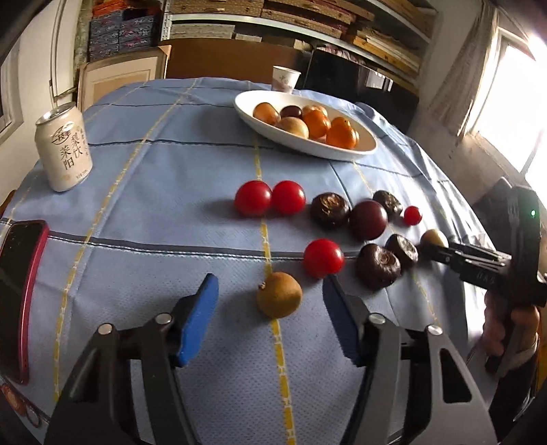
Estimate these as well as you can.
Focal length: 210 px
Query: In a depth visualization where nearer surfaces are drawn brighter, which would appear brighter, the paper cup or the small brown fruit at (279,295)?
Result: The small brown fruit.
Query: If both were identical tools, which would look larger to this wrist camera, the small brown fruit at (279,295) or the paper cup?
Result: The small brown fruit.
